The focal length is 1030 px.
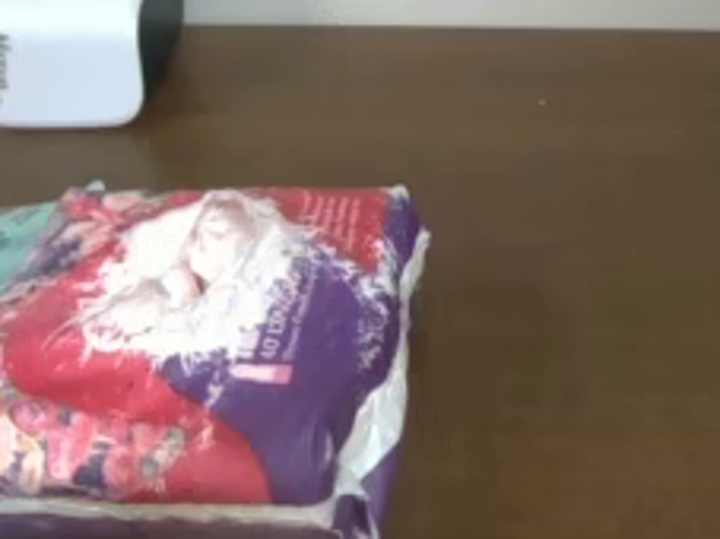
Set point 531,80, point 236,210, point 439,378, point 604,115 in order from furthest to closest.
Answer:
point 531,80
point 604,115
point 439,378
point 236,210

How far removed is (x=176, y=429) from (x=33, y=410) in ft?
0.129

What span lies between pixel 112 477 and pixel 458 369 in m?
0.132

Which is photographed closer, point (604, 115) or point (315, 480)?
point (315, 480)

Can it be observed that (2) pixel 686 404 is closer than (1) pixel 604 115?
Yes

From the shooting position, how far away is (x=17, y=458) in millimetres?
288

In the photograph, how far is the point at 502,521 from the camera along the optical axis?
1.031 feet

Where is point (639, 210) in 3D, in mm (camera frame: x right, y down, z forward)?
(123, -25, 441)

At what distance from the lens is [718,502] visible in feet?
1.019

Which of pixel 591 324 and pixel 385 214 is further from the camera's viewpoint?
pixel 591 324

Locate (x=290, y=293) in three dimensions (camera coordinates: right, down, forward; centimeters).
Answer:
(-1.9, 0.6, 30.9)

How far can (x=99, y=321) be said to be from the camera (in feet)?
1.017

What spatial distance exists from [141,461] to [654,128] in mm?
322

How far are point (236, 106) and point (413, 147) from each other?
0.107 m

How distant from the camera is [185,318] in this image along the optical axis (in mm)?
305

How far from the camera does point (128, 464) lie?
11.15 inches

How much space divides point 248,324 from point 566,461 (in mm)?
111

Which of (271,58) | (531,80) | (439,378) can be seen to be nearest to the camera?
(439,378)

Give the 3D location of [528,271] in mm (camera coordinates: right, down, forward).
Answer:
(68, 0, 413)

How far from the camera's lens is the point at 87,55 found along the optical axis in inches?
20.35

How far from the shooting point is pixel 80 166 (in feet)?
1.673

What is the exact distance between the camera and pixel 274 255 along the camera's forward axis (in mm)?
321

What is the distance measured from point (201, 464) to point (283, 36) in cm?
39.5
